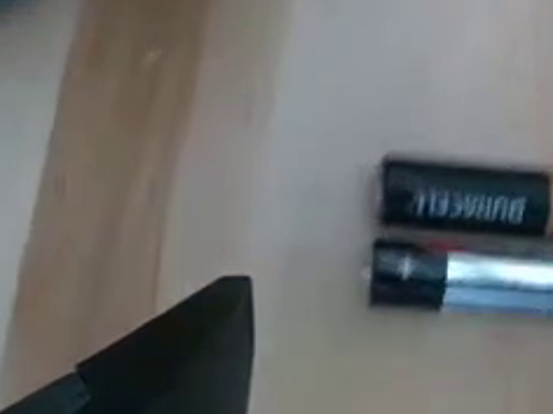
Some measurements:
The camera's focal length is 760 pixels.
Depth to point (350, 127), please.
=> 0.157 meters
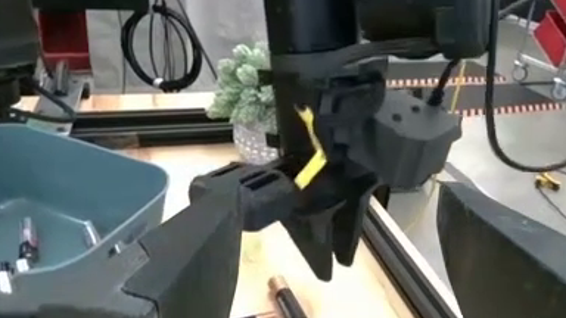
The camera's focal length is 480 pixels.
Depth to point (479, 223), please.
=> 0.084 meters
